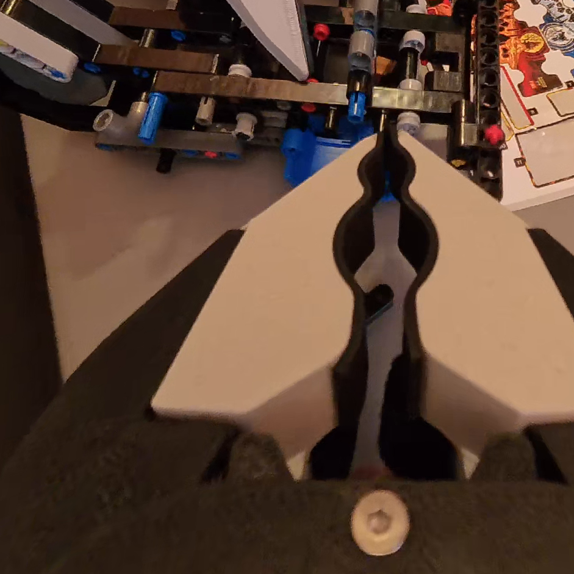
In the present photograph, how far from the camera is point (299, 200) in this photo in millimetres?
103

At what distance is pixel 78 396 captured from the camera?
0.08m

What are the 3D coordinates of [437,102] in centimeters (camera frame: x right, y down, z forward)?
(4.7, -5.8, 13.9)

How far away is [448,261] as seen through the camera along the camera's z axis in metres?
0.09

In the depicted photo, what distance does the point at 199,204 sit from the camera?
20.3cm

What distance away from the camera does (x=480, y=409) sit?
67 millimetres

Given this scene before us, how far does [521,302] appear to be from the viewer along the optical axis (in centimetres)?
7.6

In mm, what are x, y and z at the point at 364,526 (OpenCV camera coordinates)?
(9, 23, 56)

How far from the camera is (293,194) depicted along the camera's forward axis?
0.342 feet

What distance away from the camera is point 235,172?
0.666 feet

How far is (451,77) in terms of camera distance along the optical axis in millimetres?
141
